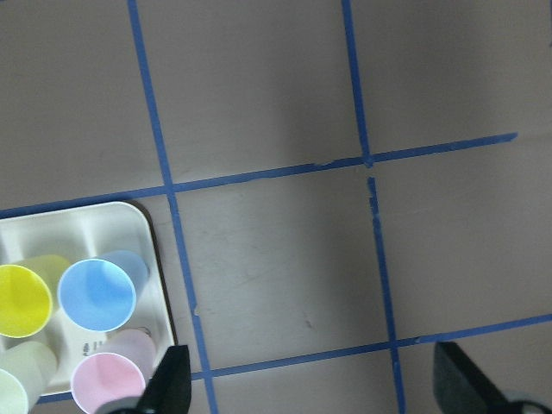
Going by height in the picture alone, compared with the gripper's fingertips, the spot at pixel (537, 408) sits lower.
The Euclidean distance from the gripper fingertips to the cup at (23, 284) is 43 centimeters.
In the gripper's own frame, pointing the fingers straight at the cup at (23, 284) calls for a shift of 31 centimeters to the left and 6 centimeters down.
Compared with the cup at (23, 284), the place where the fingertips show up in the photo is lower.
